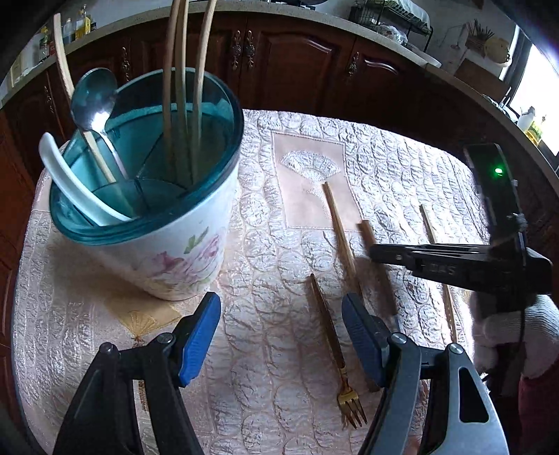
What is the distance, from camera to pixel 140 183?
9.8cm

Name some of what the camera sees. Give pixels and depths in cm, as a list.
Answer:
- holder [167,245]: 8.2 cm
- gold fork [335,350]: 15.6 cm

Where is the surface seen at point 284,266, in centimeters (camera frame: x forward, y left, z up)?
(19.1, -0.5, -2.4)

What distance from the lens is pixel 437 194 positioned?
0.981 ft

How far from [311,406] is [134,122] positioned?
0.819ft

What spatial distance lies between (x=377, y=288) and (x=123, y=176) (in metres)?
0.24

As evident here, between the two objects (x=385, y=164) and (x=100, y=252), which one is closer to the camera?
(x=100, y=252)

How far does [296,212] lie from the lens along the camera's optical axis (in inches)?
8.91

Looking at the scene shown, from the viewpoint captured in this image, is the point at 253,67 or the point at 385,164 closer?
the point at 385,164

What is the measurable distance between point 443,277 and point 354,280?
0.305ft

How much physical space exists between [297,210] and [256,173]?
6.6 centimetres

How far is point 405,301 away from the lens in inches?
7.47

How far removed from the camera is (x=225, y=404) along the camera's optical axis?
0.389 feet

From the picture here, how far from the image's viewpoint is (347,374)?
145 mm

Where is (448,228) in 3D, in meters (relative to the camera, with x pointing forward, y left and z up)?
(0.273, -0.279, 0.020)

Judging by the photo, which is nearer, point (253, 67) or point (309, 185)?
point (309, 185)

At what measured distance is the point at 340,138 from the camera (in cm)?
26.4

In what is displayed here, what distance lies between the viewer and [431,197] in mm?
293
